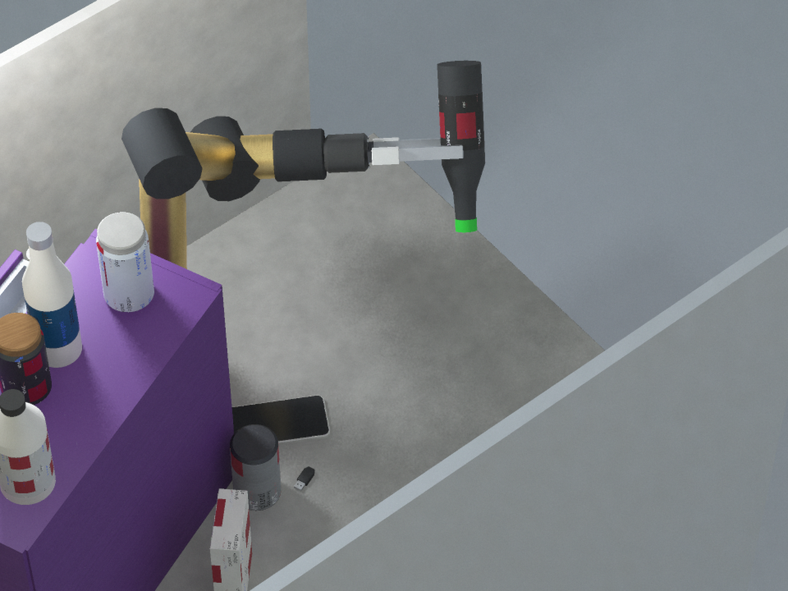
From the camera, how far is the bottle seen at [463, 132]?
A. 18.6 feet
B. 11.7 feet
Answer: B.
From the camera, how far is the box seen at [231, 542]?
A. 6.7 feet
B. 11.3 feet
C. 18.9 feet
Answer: B.
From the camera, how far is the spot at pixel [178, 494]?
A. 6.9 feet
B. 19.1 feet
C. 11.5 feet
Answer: C.
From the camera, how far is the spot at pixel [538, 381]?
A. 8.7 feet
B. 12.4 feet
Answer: B.
